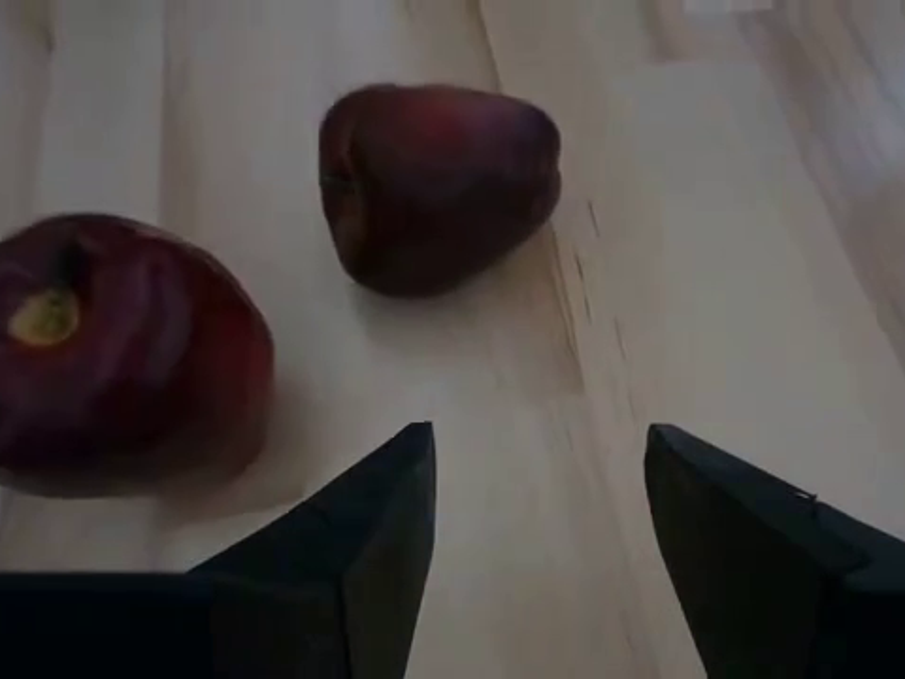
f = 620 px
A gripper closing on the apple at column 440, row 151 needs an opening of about 7.5 cm.
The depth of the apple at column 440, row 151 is 16.8 cm.
